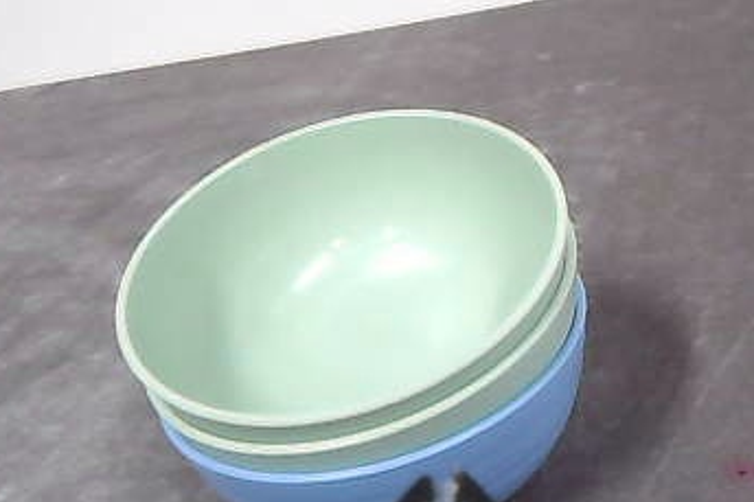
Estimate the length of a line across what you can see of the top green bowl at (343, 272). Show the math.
Physical span ~ 12.8 cm
Edges: (132, 369), (556, 178)
Span in the image = sqrt((556 - 132)**2 + (369 - 178)**2) = 465 px
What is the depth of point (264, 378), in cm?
34.5
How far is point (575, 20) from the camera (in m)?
0.684
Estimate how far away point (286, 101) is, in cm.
68.3
